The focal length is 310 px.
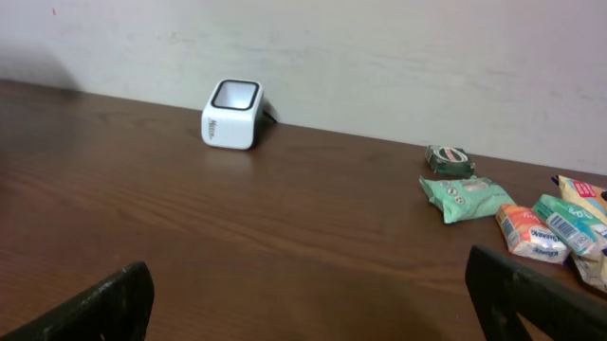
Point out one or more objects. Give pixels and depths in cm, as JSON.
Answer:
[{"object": "orange-and-blue packet", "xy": [531, 232], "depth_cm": 34.5}, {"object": "pale wall", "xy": [380, 57], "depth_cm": 53.9}, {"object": "teal packet", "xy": [467, 197], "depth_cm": 39.2}, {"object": "scanner", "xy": [232, 113], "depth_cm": 50.2}]

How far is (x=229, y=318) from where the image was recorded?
262mm

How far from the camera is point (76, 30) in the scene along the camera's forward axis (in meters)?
0.64

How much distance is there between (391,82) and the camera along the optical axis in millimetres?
555

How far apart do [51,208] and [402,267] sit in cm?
41.1

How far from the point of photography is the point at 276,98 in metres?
0.62

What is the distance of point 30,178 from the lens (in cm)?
41.1

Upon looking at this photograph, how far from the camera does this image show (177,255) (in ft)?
1.04

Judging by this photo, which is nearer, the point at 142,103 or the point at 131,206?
the point at 131,206

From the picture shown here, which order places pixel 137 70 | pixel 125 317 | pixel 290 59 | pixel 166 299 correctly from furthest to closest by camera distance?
pixel 137 70 → pixel 290 59 → pixel 166 299 → pixel 125 317

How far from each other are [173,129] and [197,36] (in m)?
0.19

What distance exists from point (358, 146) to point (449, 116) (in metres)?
0.17

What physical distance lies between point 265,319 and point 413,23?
49.1 cm

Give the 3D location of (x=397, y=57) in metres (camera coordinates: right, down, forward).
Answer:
(0.169, -0.195, 0.533)

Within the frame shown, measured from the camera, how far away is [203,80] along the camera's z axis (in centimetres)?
63.2

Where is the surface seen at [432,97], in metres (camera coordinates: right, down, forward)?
(0.236, -0.130, 0.552)

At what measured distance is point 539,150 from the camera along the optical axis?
21.83 inches

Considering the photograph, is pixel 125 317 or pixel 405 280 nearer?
pixel 125 317
